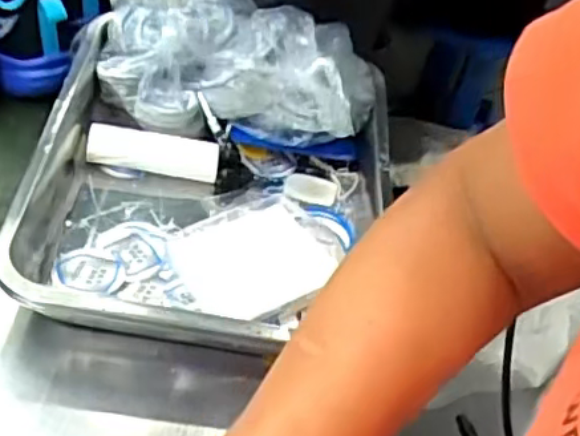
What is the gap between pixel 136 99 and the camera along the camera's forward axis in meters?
0.635

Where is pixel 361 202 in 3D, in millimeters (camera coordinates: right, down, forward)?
(57, -11, 636)

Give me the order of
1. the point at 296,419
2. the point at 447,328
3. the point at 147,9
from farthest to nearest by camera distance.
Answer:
the point at 147,9
the point at 447,328
the point at 296,419

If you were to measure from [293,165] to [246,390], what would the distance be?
0.736 ft

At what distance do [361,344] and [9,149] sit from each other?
0.504 m

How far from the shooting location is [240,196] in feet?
2.048

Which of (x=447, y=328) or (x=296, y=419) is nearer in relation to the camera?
(x=296, y=419)

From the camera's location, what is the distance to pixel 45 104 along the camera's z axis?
731mm

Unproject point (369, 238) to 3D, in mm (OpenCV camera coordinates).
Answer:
(32, 9, 317)

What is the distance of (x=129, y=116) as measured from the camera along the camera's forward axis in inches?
25.14

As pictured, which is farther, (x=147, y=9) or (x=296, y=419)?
(x=147, y=9)

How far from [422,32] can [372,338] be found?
123.6cm

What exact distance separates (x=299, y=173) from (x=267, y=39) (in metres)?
0.112

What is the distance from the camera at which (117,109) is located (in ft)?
2.170

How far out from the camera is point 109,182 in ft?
2.047

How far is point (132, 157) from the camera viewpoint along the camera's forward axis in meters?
0.611

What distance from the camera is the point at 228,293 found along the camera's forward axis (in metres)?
0.534

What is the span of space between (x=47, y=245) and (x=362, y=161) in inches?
10.70

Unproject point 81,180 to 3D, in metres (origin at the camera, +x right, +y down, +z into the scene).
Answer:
(-0.171, -0.030, 0.618)

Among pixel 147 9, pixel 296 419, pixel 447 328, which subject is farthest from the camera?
pixel 147 9

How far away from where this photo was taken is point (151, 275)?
1.755 feet

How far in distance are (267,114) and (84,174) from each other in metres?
0.158

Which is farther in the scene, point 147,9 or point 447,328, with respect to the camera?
point 147,9
